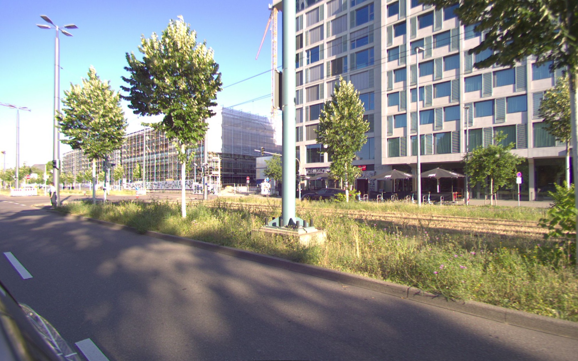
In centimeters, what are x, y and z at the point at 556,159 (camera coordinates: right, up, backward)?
(2641, 188, -2920)

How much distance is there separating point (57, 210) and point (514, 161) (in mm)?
33979

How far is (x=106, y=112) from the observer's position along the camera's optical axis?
17.4m

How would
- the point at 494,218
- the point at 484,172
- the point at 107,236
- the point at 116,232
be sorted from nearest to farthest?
the point at 107,236
the point at 116,232
the point at 494,218
the point at 484,172

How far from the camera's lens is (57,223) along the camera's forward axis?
12354 mm

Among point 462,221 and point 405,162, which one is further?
point 405,162

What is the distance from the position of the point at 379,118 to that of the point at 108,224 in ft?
122

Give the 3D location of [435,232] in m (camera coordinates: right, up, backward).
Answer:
(3.62, -1.24, -7.21)

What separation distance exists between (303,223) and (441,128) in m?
33.0

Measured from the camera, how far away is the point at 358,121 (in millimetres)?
18175

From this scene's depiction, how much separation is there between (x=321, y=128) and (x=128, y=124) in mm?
33629

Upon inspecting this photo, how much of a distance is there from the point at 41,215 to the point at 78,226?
7539 millimetres

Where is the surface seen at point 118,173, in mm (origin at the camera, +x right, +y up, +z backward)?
(-34799, 1283, -63005)

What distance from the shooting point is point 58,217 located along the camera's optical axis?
15093 millimetres

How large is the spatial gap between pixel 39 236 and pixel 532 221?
16.1m

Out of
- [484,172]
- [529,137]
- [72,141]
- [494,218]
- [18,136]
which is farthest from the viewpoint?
[18,136]

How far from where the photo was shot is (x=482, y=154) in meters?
25.4

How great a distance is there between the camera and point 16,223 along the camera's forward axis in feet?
42.2

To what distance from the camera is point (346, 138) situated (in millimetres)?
17873

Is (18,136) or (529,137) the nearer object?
(529,137)

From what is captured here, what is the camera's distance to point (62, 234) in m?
9.44

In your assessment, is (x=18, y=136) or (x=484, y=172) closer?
(x=484, y=172)

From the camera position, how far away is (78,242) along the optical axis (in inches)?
312
